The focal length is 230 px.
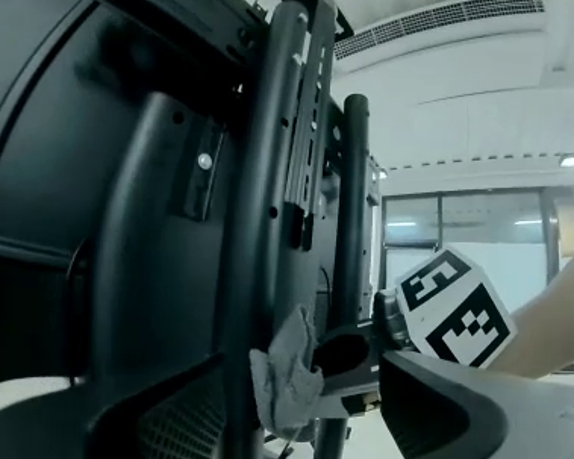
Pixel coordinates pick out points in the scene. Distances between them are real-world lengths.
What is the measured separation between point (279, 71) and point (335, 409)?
31.6 cm

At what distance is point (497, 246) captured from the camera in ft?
8.60

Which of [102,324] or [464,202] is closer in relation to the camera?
[102,324]

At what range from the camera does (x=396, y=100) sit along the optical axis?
1664mm

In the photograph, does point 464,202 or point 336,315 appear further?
point 464,202

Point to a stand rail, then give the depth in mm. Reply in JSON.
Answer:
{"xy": [250, 240], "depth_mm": 183}

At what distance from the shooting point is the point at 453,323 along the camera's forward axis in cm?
11.3

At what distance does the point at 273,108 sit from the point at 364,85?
181.2 centimetres

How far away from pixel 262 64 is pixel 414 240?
3.85 meters

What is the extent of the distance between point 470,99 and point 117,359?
2448 millimetres

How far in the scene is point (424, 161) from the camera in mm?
3052

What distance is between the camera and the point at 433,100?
5.086 feet

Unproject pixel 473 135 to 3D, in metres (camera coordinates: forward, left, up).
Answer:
(2.193, -2.239, 1.201)

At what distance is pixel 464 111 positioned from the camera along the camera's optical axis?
187.5cm

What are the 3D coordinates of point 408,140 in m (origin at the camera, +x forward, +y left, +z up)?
(2.648, -1.548, 1.190)

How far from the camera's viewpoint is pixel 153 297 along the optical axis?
21.0cm

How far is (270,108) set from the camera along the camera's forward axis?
0.684 feet

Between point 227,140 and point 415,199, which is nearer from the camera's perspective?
point 227,140
